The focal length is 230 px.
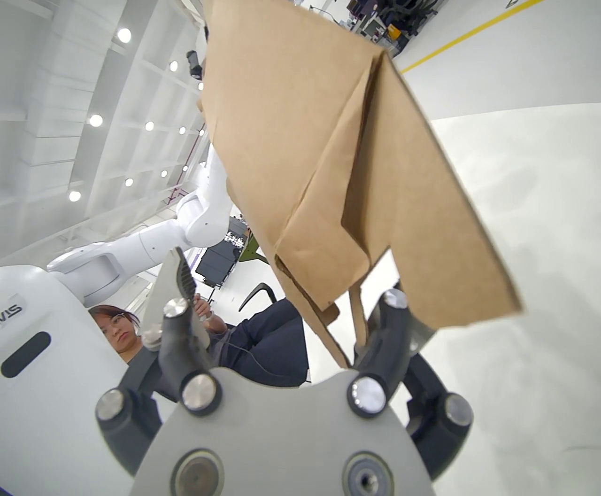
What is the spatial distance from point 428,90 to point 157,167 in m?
6.507

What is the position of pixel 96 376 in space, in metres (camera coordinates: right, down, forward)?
(-0.296, 0.214, 0.304)

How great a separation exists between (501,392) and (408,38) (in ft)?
13.283

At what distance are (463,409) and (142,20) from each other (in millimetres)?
5783

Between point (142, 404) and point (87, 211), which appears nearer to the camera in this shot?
point (142, 404)

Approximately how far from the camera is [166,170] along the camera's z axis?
21.219 feet

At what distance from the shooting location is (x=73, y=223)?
4352mm

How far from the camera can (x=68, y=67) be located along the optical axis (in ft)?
9.807

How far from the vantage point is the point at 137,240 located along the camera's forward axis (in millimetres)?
520

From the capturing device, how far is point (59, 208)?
3909 mm

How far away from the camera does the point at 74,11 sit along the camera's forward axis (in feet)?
8.534

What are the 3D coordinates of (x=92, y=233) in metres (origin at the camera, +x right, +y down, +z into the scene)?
(-4.600, -0.017, 4.834)

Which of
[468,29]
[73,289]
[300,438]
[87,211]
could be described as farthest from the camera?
[87,211]

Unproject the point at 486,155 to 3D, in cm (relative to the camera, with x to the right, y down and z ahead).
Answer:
(29.8, -12.1, 32.4)

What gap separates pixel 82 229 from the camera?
179.65 inches

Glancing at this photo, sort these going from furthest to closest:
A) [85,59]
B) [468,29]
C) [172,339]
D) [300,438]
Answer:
[85,59] → [468,29] → [172,339] → [300,438]

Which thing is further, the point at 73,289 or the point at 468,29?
the point at 468,29

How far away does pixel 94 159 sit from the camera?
4144 mm

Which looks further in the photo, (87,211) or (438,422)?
(87,211)

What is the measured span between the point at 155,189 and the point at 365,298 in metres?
7.467

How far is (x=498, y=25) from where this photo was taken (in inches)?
52.73

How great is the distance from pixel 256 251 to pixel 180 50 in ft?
19.419

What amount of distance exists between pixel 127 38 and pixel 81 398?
544.5 cm
